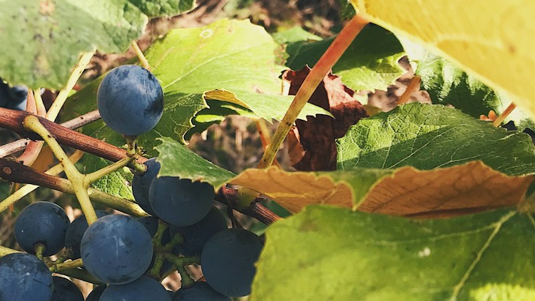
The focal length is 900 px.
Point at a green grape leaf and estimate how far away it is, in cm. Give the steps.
Location: (355, 59)
Endpoints: (286, 50), (398, 62)
Apparent size = √((398 - 286)² + (62 - 50)²) = 113 px
Actual size ≈ 3.9 cm
Depth = focal length × actual size / apparent size = 900 × 3.9 / 113 = 31.1 cm
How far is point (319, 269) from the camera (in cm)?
18.4
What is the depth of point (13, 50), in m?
0.187
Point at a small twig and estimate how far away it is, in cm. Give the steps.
Location: (312, 84)
Endpoints: (260, 165), (359, 16)
Apparent size = √((359 - 260)² + (165 - 16)²) = 179 px
Actual size ≈ 4.0 cm
Depth = focal length × actual size / apparent size = 900 × 4.0 / 179 = 20.1 cm
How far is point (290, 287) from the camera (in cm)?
18.5
